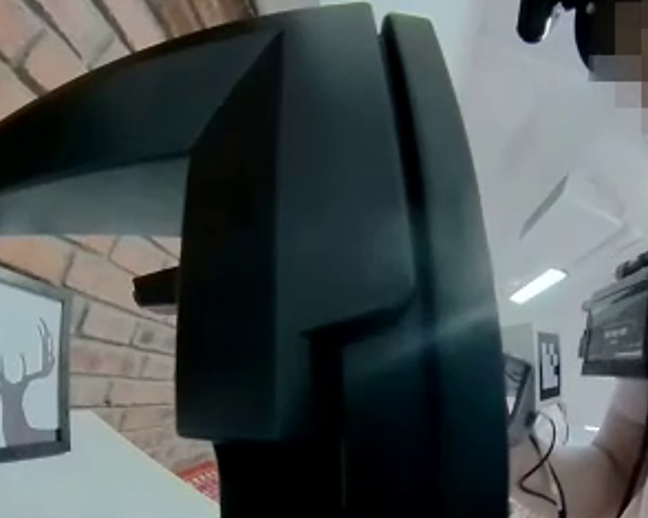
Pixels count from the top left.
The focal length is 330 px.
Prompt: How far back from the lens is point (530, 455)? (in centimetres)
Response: about 20.1 centimetres

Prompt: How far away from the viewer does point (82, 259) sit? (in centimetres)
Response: about 39.6 centimetres

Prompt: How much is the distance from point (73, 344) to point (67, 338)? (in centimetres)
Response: about 7.1 centimetres

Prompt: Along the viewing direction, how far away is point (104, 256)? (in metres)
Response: about 0.430 metres

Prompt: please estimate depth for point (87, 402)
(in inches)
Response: about 17.4 inches

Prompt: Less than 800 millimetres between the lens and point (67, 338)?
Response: yes

